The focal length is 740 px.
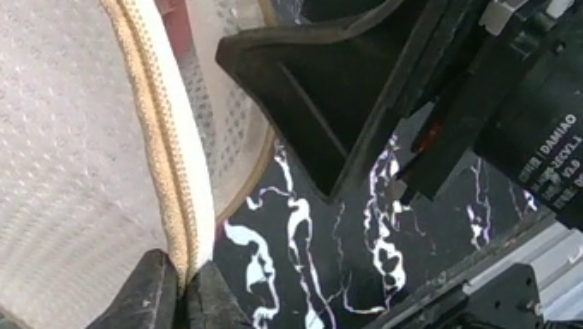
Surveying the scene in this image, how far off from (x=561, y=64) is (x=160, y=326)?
16.1cm

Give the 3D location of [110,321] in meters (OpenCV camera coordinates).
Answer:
(-0.025, 0.022, 0.100)

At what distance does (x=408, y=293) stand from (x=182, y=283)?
17.55 inches

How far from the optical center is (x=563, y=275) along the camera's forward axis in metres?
0.666

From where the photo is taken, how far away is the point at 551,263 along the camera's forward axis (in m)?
0.654

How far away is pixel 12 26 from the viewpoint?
6.14 inches

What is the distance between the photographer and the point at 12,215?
18.6 cm

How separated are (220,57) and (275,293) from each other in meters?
0.239

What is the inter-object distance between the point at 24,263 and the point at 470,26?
13.5 centimetres

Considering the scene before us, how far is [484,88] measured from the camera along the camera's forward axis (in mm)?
218

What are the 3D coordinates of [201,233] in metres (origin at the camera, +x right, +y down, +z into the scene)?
(-0.016, 0.012, 0.131)

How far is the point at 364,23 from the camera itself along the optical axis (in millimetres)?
229

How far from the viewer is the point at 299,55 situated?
0.255 m

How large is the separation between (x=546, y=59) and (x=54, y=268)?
149 millimetres

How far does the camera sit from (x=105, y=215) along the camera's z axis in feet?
0.540

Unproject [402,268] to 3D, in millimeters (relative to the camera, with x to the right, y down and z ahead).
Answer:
(77, 75, 548)

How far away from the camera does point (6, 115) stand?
0.559 ft

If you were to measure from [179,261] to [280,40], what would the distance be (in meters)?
0.142
